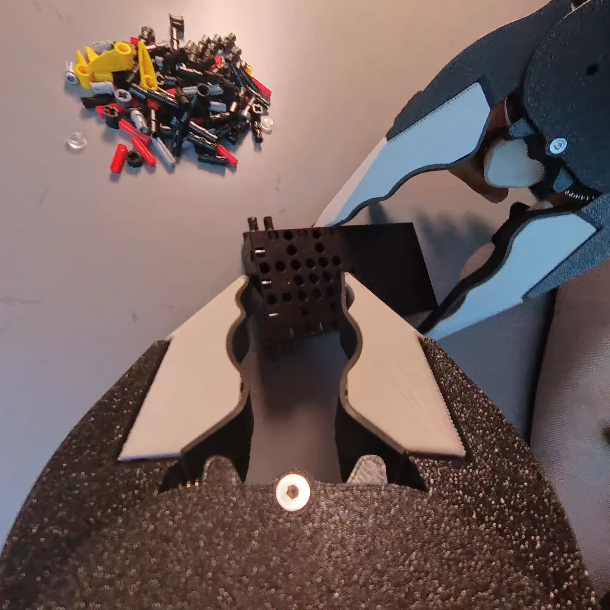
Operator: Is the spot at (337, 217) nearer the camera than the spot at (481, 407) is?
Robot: no
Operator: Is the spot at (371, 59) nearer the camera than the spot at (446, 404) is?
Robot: no
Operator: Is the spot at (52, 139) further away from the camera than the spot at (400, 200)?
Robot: no
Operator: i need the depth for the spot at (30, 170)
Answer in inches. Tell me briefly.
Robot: The depth of the spot at (30, 170) is 5.4in.
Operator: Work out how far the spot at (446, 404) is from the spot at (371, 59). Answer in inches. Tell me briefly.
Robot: The spot at (446, 404) and the spot at (371, 59) are 11.4in apart.
